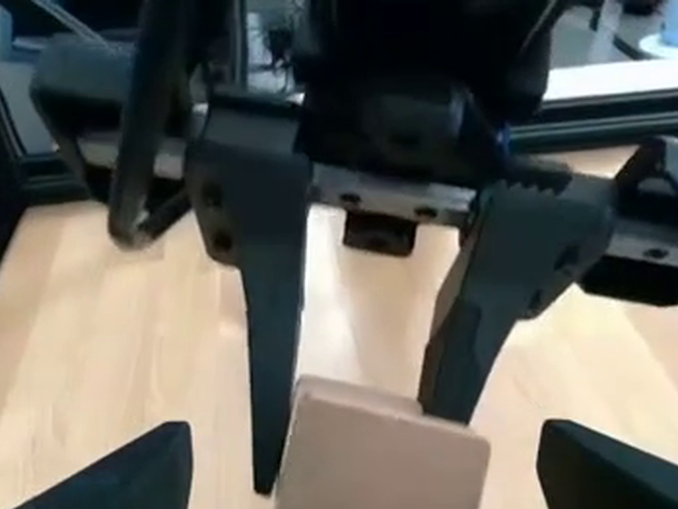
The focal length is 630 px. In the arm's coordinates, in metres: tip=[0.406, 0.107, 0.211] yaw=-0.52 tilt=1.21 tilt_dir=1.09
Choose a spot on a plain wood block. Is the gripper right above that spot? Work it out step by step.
Plain wood block: pixel (385, 465)
Where the gripper would land: (362, 452)
Gap right in the picture: about 0.003 m
Gap up in the picture: about -0.009 m
Picture right, in the arm's axes = (cos(yaw), sin(yaw)) = (cos(-0.52), sin(-0.52)) = (0.868, -0.497)
Picture up, in the arm's axes = (-sin(yaw), cos(yaw)) = (0.497, 0.868)
Move = gap right * picture right + gap up * picture up = 0.003 * (0.868, -0.497) + (-0.009) * (0.497, 0.868) = (-0.002, -0.009) m
Target = tip + move = (0.406, 0.107) + (-0.002, -0.009) = (0.404, 0.098) m
Distance to move = sqrt((-0.002)^2 + (-0.009)^2) = 0.009 m
Lined up (within 0.02 m)? 0.009 < 0.02, so yes
